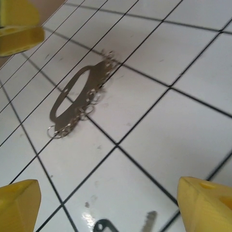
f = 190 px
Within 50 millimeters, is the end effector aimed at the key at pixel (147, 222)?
nope
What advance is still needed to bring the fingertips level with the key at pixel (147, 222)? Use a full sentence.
The fingertips would draw level with the key at pixel (147, 222) after a forward move of 49 millimeters.
